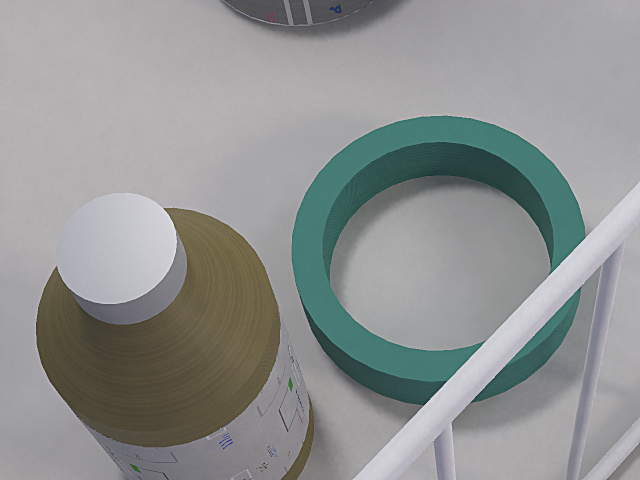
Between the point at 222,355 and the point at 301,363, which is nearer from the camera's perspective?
the point at 222,355

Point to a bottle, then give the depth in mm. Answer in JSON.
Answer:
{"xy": [173, 345], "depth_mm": 356}

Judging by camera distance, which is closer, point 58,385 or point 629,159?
point 58,385

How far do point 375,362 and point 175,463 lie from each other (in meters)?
0.083

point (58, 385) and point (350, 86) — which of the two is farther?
point (350, 86)

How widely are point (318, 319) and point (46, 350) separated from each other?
108 mm

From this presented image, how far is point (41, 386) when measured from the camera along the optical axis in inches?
18.99

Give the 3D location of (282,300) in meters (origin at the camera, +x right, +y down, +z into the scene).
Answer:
(-0.013, 0.021, 0.487)

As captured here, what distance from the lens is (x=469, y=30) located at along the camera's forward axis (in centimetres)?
52.6

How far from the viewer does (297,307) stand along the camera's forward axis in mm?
485

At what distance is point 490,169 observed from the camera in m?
0.486

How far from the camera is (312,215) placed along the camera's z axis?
0.472m

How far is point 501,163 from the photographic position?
1.566 feet

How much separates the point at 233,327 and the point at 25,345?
148mm

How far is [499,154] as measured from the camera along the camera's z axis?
475 mm

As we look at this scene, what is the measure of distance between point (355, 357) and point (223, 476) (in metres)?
0.063

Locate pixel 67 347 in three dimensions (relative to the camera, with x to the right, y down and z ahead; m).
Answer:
(-0.066, 0.028, 0.365)

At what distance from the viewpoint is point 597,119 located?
0.504m
